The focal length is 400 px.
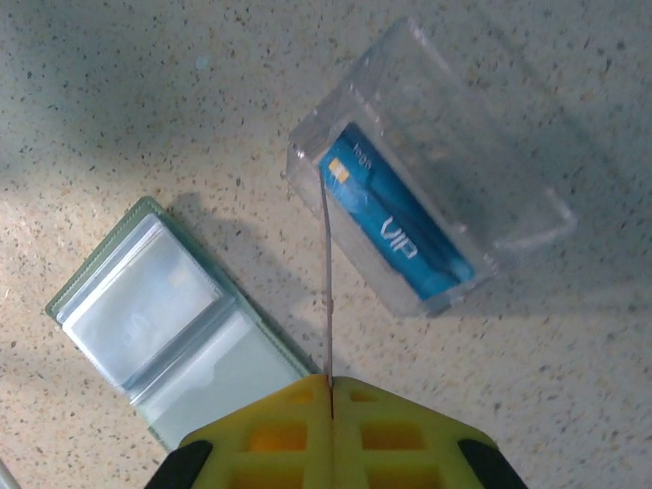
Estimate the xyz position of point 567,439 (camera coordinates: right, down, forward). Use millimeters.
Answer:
(127, 101, 208)

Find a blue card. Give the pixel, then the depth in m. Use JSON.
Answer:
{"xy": [402, 219], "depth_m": 0.177}

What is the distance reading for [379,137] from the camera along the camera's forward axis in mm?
215

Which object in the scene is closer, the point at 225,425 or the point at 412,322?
the point at 225,425

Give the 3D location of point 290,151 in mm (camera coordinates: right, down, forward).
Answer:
(-20, -54, 223)

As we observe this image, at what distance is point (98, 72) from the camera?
24.2 centimetres

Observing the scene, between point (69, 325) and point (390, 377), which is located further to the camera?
point (69, 325)

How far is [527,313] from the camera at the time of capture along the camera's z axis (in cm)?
20.8

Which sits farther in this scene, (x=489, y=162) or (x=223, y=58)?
(x=223, y=58)

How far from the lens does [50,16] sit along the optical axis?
245 mm

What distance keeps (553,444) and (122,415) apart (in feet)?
0.837

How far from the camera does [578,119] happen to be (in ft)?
0.648

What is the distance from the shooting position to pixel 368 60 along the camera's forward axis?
21.2 centimetres

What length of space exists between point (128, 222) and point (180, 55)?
4.04 inches

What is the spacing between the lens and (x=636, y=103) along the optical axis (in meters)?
0.193

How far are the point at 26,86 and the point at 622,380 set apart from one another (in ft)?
1.264

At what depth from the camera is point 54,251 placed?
0.835 ft

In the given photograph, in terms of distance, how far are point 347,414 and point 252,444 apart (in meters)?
0.017
